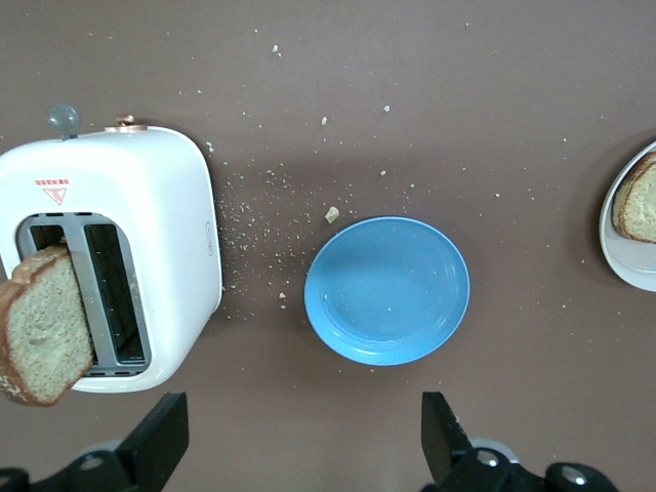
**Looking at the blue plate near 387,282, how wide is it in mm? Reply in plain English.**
Around 197 mm across.

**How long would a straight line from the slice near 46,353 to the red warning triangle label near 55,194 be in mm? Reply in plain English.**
approx 119 mm

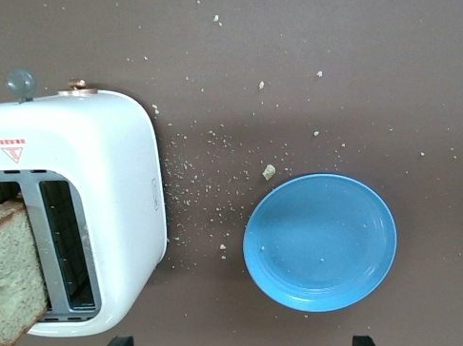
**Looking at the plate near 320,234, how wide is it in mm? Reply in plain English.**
Around 197 mm across.

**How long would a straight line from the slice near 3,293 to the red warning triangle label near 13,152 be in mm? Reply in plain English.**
approx 114 mm

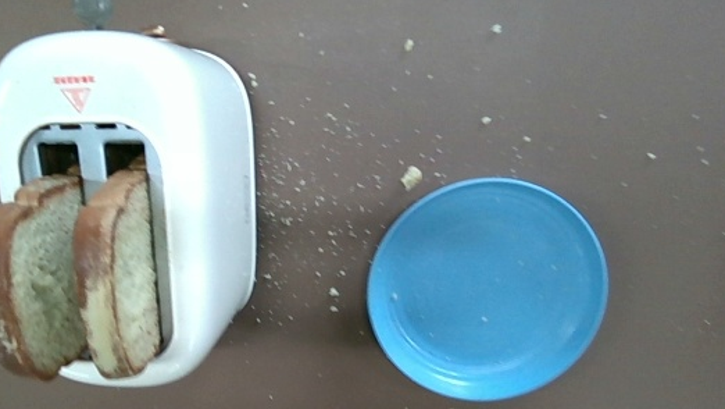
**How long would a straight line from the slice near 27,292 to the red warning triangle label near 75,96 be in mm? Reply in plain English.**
approx 113 mm

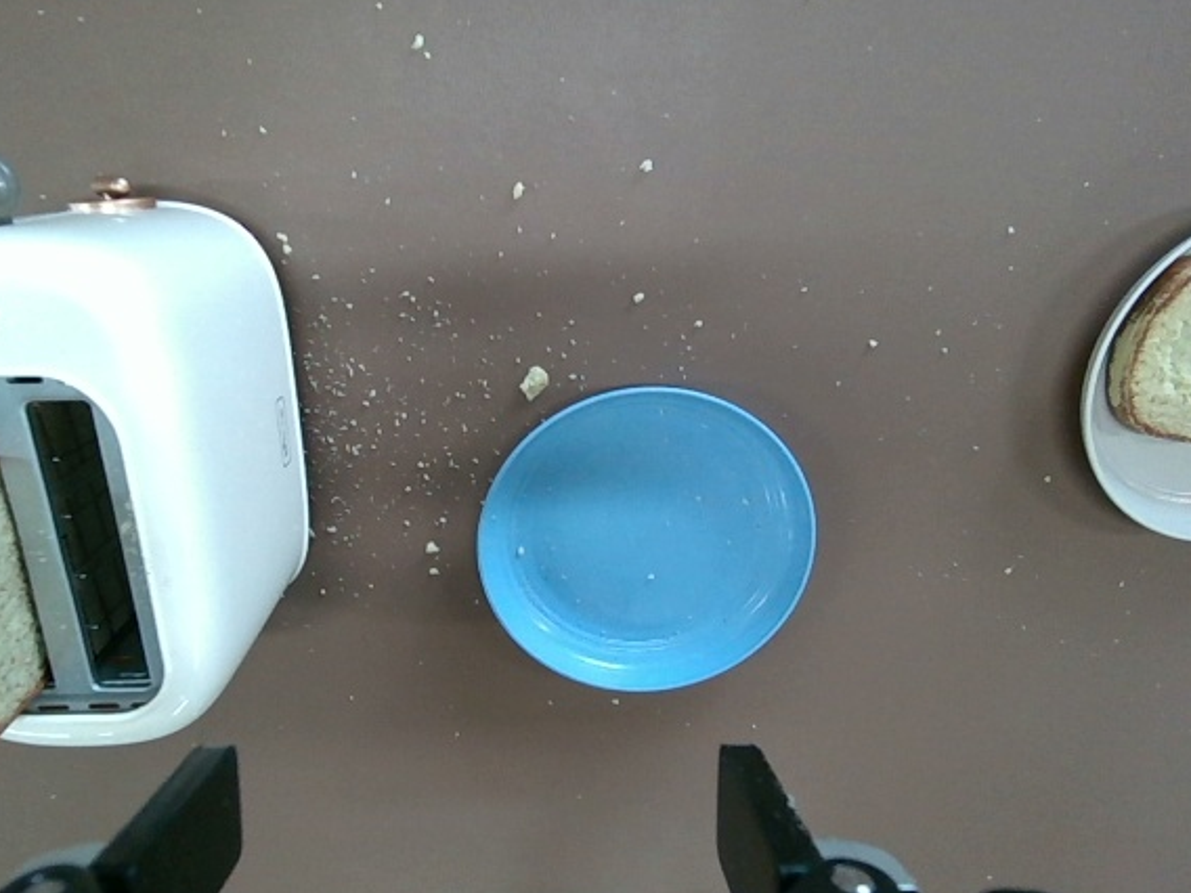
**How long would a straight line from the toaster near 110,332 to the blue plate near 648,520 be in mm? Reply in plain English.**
approx 307 mm

